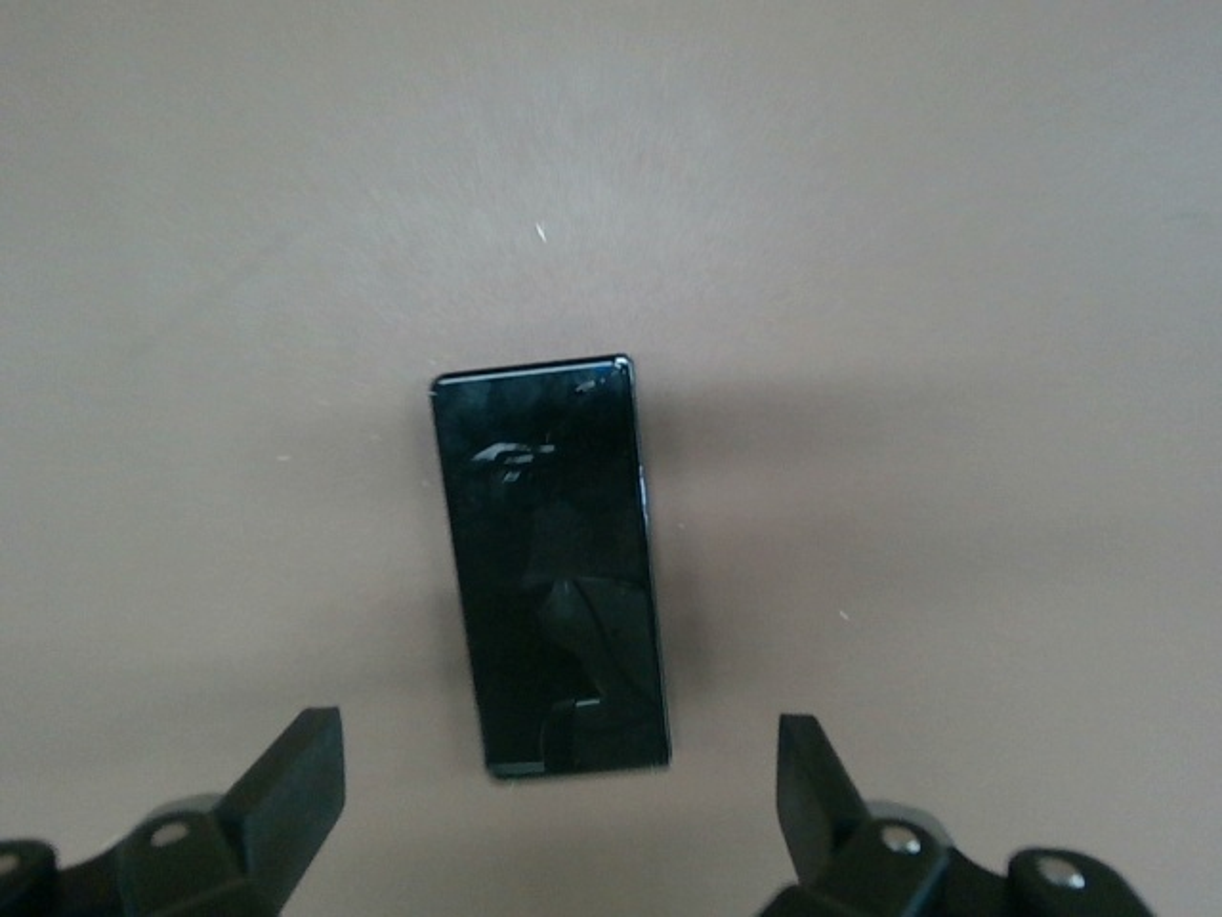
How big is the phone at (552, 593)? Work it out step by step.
Physical size ≈ 15.4 cm
Endpoints: (530, 366), (571, 773)
Size in pixels = √((571 − 530)² + (773 − 366)²) = 409 px
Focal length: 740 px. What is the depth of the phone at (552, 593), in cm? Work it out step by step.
Distance from the camera = focal length × physical size ÷ size in pixels = 740 × 15.4 ÷ 409 = 27.9 cm
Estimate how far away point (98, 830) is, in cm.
29.2
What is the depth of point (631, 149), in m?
0.249
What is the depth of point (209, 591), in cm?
27.5
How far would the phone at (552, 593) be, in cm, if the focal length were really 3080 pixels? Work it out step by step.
Distance from the camera = focal length × physical size ÷ size in pixels = 3080 × 15.4 ÷ 409 = 116.0 cm
